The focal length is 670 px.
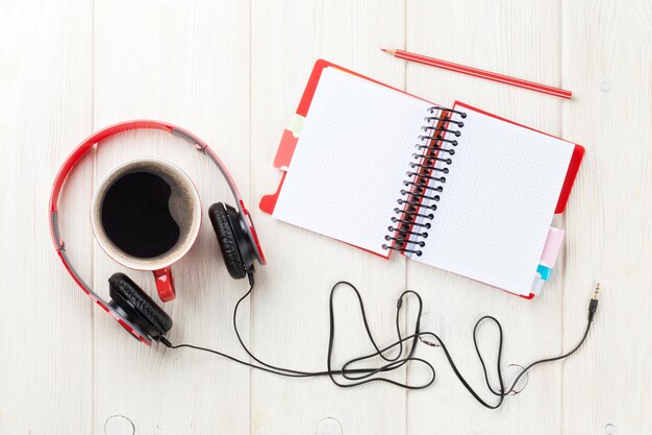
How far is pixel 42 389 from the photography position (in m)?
0.89

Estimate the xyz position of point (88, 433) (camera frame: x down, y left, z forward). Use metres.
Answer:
(0.29, 0.32, 0.89)

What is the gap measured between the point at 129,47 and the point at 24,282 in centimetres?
34

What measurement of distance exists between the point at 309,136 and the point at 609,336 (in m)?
0.50

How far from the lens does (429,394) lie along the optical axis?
0.91 meters

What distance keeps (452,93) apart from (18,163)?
596 millimetres

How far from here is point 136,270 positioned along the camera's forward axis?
85 cm

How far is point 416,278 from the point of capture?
3.00 ft

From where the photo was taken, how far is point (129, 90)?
90 cm

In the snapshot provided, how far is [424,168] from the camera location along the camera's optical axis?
0.90 meters

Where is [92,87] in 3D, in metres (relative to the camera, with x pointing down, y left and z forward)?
(-0.18, 0.31, 0.90)

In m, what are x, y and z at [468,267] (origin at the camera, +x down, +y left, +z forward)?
(0.07, -0.19, 0.91)

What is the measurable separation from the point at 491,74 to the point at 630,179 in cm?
25

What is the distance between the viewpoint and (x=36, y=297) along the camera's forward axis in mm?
889

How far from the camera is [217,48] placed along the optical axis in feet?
2.96

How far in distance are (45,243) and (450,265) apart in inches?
21.5

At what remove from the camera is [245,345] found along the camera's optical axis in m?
0.90

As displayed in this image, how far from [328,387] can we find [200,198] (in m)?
0.31
